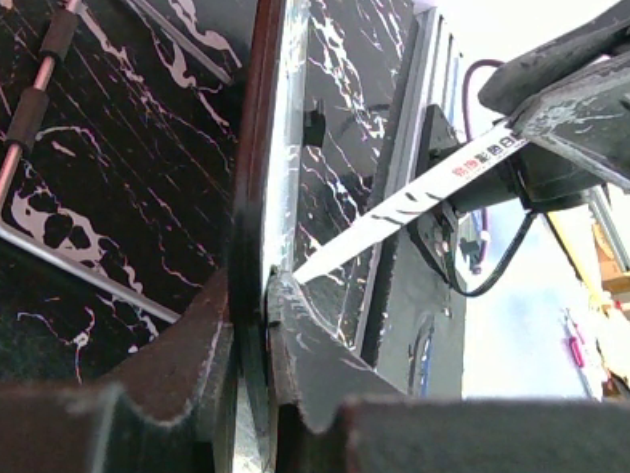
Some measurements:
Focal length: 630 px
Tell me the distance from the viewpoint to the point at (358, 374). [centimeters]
Around 8.9 cm.
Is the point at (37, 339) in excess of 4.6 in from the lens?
Yes
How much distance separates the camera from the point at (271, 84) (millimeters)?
The point at (271, 84) sits about 110 mm away.
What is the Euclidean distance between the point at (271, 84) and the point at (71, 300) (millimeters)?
Roughly 155 mm in a straight line.
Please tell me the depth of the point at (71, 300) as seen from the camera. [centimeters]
Roughly 22.9 cm from the viewpoint.
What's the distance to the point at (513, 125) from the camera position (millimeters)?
Approximately 191 mm.
